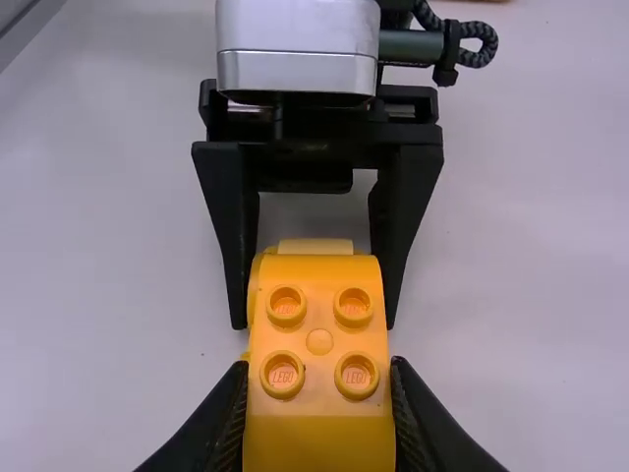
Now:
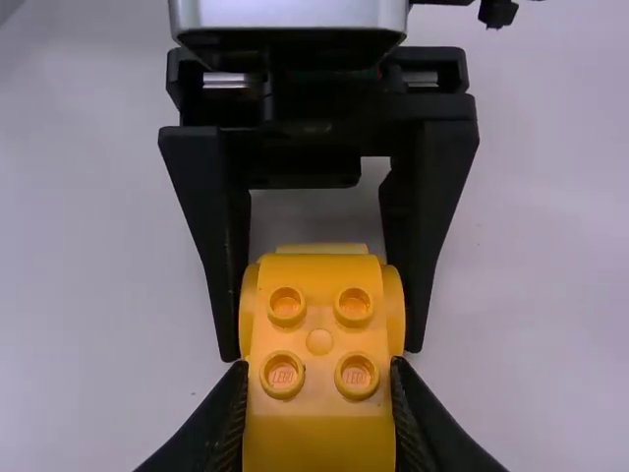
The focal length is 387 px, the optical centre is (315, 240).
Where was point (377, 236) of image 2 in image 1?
[365, 233]
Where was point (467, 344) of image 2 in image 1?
[430, 324]
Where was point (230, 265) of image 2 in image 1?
[242, 248]
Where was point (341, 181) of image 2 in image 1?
[336, 188]
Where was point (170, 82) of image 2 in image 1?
[202, 106]
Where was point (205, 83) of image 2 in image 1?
[229, 107]
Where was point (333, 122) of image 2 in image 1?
[328, 141]
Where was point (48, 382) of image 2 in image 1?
[89, 337]
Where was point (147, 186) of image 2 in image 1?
[170, 182]
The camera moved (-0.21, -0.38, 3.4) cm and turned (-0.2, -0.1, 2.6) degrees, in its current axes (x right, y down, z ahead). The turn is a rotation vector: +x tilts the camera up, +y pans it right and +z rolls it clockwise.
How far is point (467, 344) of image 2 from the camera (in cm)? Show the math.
Same point in image 1: (430, 324)
Lens distortion: small
Without the rotation = (430, 324) rotated by (0.2, 0.1, -2.6) degrees = (434, 317)
Disparity in x = 434 − 467 = -33 px
Pixels from centre = 434 − 315 = 119 px
Depth = (focal length × move right − pixels from centre × move ahead) ÷ disparity = (387 × (-0.21) − 119 × 3.4) ÷ (-33) = (-81.27 − 404.6) ÷ (-33) = -485.87 ÷ (-33) = 14.7 cm
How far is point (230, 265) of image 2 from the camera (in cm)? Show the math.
Same point in image 1: (242, 248)
Lens distortion: small
Without the rotation = (242, 248) rotated by (0.2, 0.1, -2.6) degrees = (243, 250)
Disparity in y = 250 − 265 = -15 px
Pixels from centre = 250 − 240 = 10 px
Depth = (focal length × move down − pixels from centre × move ahead) ÷ disparity = (387 × (-0.38) − 10 × 3.4) ÷ (-15) = (-147.06 − 34) ÷ (-15) = -181.06 ÷ (-15) = 12.1 cm
